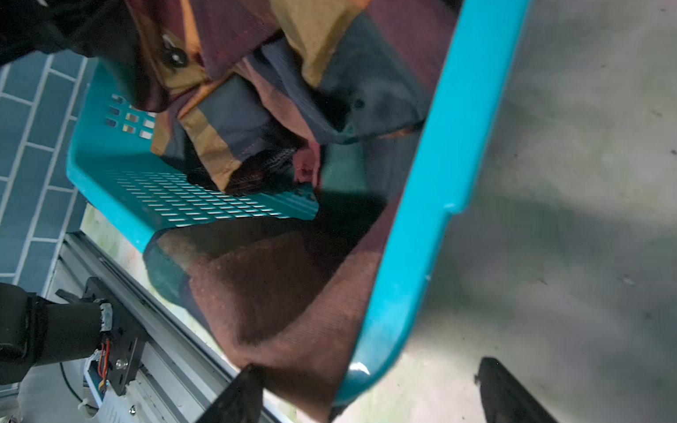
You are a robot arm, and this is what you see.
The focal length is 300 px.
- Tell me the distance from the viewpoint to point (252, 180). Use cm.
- 21.8 cm.
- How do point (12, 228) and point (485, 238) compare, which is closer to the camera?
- Point (485, 238).
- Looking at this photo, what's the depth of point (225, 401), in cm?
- 7.9 cm.
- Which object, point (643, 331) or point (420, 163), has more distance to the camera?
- Point (643, 331).
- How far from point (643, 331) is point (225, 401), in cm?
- 15.8 cm.
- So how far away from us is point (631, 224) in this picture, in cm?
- 12.0 cm.
